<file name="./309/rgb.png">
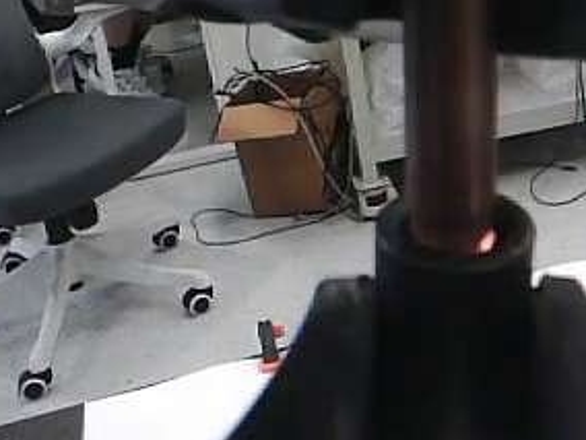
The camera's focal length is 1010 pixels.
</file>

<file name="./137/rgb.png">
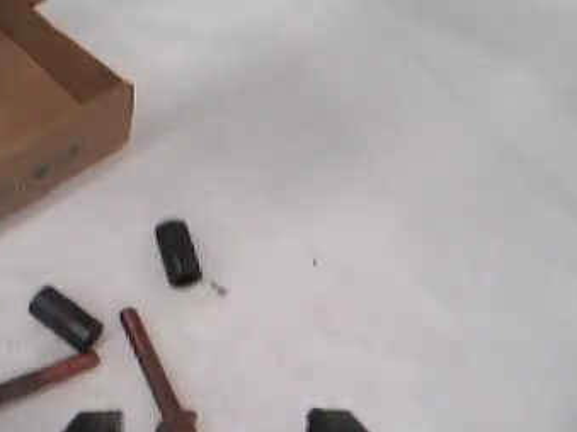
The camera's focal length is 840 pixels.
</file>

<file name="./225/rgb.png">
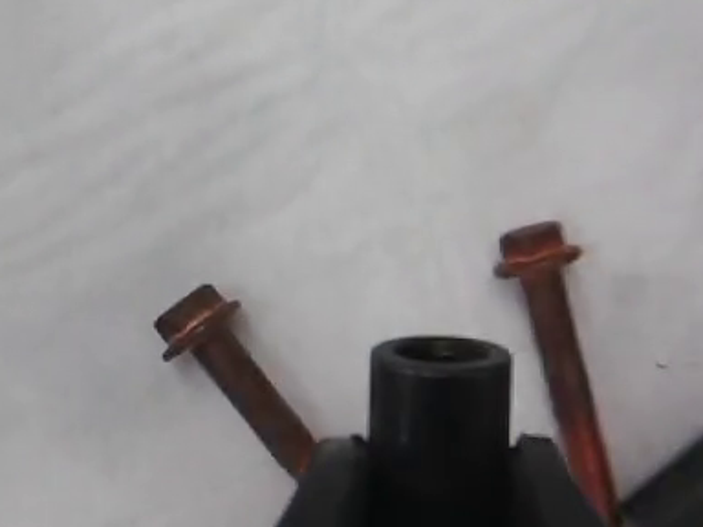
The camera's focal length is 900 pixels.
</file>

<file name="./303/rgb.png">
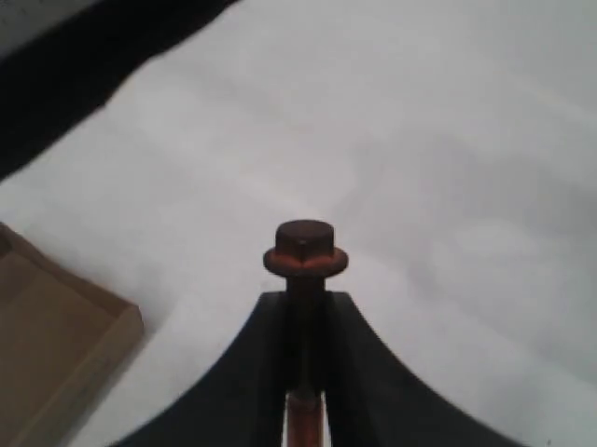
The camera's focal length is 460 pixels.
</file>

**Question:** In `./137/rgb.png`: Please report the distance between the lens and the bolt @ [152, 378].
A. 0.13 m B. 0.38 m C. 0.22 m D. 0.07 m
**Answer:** B. 0.38 m

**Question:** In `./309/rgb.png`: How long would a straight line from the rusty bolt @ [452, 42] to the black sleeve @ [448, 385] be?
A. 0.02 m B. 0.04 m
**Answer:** B. 0.04 m

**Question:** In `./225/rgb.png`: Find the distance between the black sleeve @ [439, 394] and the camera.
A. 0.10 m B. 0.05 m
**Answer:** A. 0.10 m

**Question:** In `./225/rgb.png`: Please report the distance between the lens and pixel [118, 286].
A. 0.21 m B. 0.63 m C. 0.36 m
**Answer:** A. 0.21 m

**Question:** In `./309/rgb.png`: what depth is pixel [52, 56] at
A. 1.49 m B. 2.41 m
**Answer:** B. 2.41 m

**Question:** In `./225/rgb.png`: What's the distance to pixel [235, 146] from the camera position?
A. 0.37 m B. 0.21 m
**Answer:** B. 0.21 m

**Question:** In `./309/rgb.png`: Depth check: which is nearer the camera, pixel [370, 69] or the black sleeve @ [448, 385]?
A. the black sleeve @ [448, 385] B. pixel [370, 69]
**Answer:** A. the black sleeve @ [448, 385]

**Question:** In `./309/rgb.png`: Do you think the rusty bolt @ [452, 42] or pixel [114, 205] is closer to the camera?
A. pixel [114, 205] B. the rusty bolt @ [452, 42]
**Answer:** B. the rusty bolt @ [452, 42]

